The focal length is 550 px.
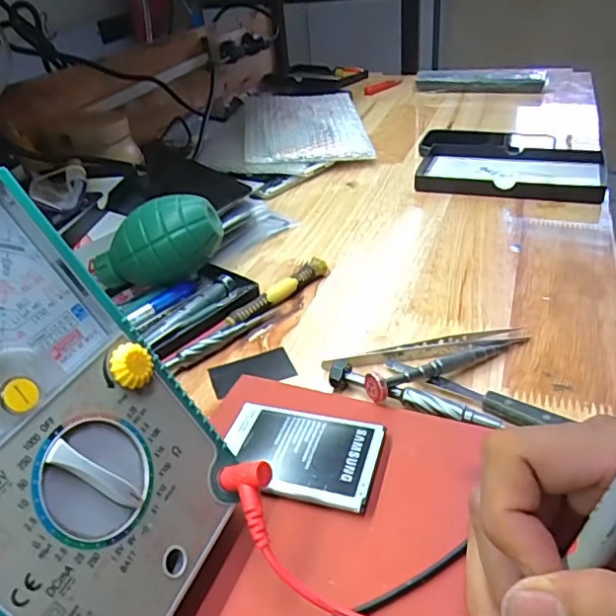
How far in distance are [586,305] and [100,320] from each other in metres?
0.323

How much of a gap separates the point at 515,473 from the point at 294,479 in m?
0.119

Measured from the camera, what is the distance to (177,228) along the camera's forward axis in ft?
1.257

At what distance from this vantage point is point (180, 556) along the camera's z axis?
20.8cm

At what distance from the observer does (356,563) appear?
232 millimetres

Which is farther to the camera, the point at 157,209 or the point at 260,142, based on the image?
the point at 260,142

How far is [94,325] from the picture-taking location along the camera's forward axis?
214mm

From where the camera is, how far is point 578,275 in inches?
16.49

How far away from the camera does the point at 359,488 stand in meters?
0.253

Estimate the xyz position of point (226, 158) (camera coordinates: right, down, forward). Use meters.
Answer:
(-0.094, -0.172, 0.636)

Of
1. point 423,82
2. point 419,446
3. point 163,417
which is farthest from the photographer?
point 423,82

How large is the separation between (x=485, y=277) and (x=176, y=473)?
0.292 m

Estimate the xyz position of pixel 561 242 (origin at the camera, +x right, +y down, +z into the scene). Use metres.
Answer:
(0.214, -0.055, 0.467)

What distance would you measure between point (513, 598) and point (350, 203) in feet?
1.457

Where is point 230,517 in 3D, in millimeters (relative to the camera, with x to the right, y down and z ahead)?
(-33, 89, 233)

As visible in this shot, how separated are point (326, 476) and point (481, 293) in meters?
0.207

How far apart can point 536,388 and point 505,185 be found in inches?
13.19

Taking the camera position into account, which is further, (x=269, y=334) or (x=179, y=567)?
(x=269, y=334)

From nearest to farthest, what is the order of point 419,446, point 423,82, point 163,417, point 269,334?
point 163,417
point 419,446
point 269,334
point 423,82

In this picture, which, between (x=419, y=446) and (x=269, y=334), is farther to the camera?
(x=269, y=334)

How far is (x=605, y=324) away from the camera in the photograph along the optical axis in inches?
14.36

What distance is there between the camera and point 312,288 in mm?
425

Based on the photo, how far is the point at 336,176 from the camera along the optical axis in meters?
0.620
